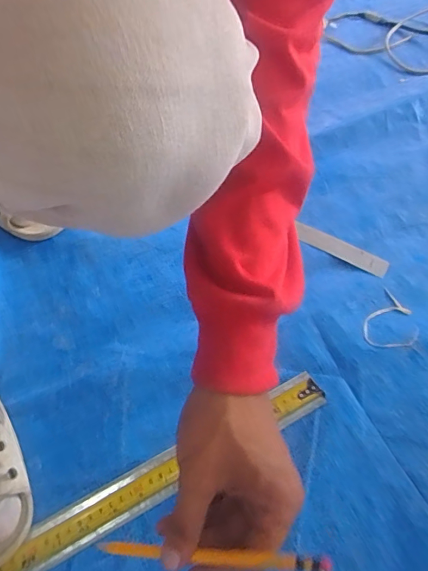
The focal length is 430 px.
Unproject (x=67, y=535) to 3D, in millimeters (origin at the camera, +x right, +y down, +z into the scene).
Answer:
(-128, 219, 376)

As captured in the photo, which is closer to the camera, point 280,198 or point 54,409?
point 280,198

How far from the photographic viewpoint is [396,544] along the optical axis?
0.387 metres

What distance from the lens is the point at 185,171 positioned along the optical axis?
175mm

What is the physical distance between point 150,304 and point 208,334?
0.235 meters

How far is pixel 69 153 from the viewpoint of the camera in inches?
5.80

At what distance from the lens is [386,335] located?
482mm

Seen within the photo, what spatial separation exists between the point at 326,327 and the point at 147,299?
0.208 metres

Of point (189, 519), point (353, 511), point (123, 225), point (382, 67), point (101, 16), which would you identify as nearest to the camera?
point (101, 16)

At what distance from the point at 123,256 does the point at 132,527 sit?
293mm

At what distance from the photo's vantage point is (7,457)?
387mm

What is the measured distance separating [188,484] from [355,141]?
1.810 feet

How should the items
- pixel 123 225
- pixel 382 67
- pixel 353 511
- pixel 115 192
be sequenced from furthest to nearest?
pixel 382 67 > pixel 353 511 > pixel 123 225 > pixel 115 192

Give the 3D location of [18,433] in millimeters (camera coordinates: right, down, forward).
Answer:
(-196, 148, 430)

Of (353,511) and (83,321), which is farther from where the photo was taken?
(83,321)

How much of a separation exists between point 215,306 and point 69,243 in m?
0.330

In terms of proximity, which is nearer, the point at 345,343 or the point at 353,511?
the point at 353,511

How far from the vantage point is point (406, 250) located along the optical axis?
1.780 feet

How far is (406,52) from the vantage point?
76.8cm

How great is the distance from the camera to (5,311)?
1.627ft

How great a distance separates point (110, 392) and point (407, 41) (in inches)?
31.35

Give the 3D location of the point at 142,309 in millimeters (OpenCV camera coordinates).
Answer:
(-83, 27, 499)

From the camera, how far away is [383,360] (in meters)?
0.468
